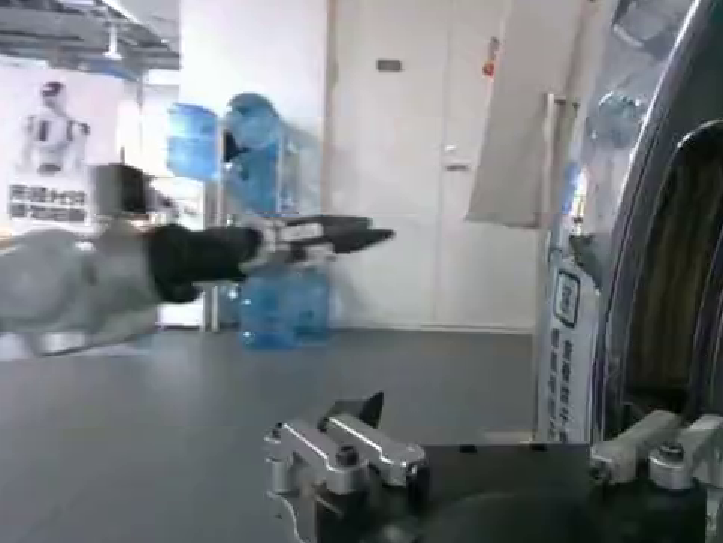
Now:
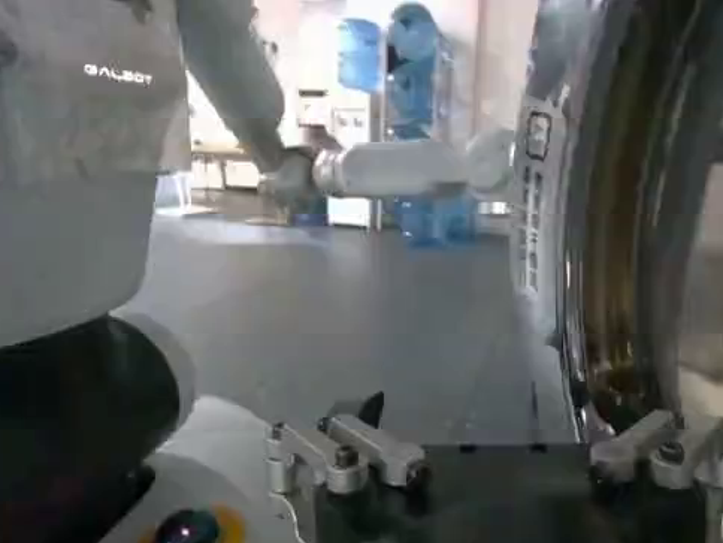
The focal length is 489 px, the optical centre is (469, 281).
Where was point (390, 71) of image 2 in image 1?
[227, 159]
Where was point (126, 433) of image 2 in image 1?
out of view
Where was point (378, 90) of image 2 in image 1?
[214, 179]
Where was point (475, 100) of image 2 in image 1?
[324, 192]
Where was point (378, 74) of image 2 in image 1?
[214, 162]
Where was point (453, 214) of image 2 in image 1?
[301, 310]
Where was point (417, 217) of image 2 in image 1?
[258, 315]
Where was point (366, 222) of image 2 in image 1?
[200, 321]
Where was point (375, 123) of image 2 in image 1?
[211, 213]
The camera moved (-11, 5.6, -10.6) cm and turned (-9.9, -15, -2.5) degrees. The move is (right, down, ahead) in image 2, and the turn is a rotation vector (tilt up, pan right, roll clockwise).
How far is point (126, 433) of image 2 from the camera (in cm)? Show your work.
Same point in image 1: out of view, so can't triangulate
Depth by eye ≈ 38.9 cm
